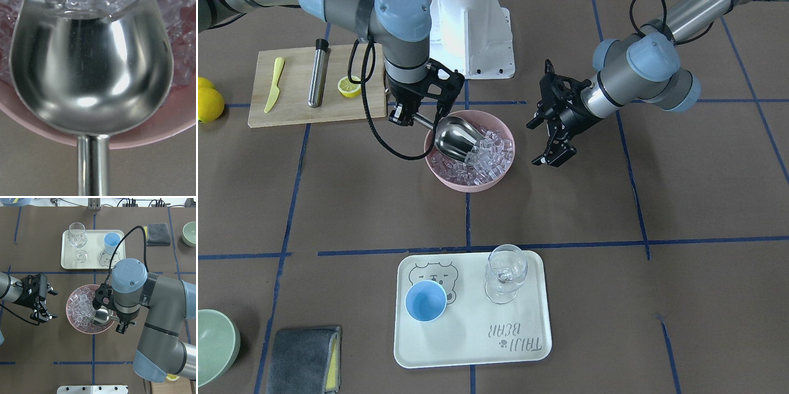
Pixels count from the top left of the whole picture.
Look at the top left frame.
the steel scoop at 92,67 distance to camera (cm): 15.3
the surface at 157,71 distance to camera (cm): 15.5
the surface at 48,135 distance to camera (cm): 16.0
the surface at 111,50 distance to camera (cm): 15.6
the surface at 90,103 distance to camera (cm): 14.7
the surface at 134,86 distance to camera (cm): 15.3
